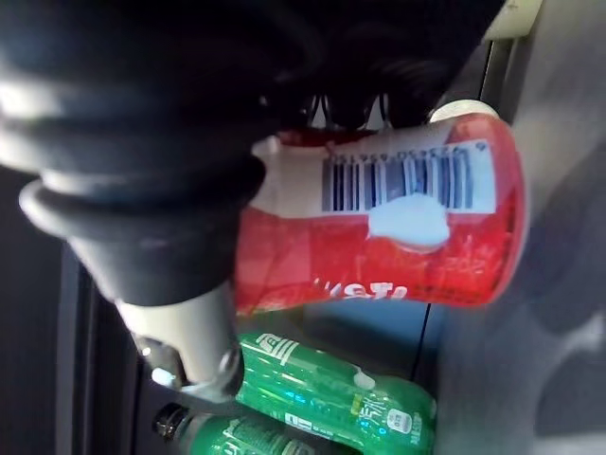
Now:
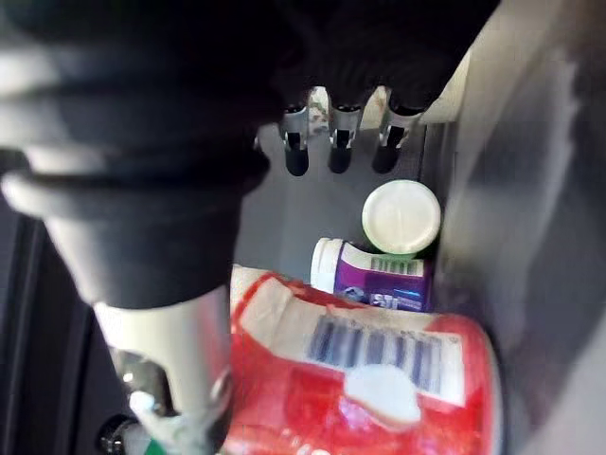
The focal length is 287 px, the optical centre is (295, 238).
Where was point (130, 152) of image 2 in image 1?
on the gripper
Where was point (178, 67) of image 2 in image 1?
on the gripper
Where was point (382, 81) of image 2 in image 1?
on the gripper
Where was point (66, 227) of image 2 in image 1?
on the gripper
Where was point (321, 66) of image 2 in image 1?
on the gripper
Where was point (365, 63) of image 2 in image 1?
on the gripper
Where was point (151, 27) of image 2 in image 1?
on the gripper
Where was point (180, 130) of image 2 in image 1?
on the gripper
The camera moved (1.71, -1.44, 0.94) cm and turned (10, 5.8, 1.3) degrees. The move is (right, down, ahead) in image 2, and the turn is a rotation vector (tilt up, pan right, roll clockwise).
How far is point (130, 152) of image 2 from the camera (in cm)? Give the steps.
In image 1: it moves with the camera, so can't triangulate
Estimated depth ≈ 4.4 cm
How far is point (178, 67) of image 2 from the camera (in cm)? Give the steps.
In image 1: it moves with the camera, so can't triangulate
Estimated depth ≈ 4.2 cm
